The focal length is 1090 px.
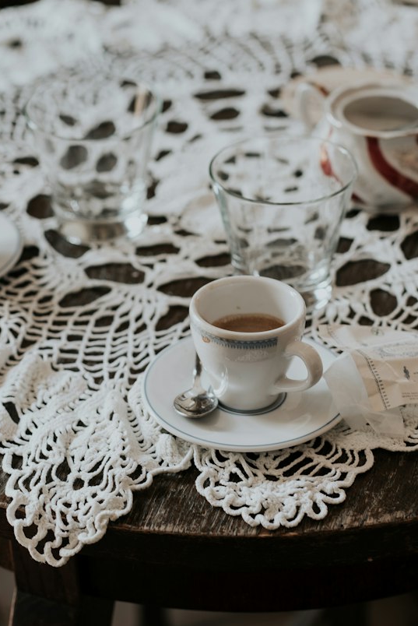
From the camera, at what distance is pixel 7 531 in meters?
0.67

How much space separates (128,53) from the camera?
121 centimetres

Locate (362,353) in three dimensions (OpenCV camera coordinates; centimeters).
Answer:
(10, 3, 72)

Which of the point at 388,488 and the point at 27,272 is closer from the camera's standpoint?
the point at 388,488

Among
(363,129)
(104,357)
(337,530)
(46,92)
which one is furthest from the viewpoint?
(46,92)

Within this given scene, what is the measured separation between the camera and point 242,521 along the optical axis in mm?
646

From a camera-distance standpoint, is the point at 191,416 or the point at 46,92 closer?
the point at 191,416

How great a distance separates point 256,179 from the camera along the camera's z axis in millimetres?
1005

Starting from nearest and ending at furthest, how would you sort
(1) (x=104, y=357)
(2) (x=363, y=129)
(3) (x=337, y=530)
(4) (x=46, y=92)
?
(3) (x=337, y=530) < (1) (x=104, y=357) < (2) (x=363, y=129) < (4) (x=46, y=92)

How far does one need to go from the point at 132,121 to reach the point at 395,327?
40 centimetres

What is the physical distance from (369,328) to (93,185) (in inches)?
11.7

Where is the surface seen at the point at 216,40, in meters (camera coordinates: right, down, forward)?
(0.01, -0.31, 1.24)

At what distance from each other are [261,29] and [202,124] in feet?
0.77

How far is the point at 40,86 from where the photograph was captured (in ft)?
3.76

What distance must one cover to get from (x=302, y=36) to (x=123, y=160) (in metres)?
0.40

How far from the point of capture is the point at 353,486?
0.67 m

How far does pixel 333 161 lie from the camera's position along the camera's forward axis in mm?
913

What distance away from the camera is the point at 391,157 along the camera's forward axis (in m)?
0.91

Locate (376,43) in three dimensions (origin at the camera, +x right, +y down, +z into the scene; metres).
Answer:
(0.19, -0.30, 1.22)

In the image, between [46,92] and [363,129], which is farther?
[46,92]

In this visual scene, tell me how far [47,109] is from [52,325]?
352 millimetres

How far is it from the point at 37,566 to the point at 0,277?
265 mm

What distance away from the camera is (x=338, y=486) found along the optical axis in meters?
0.67
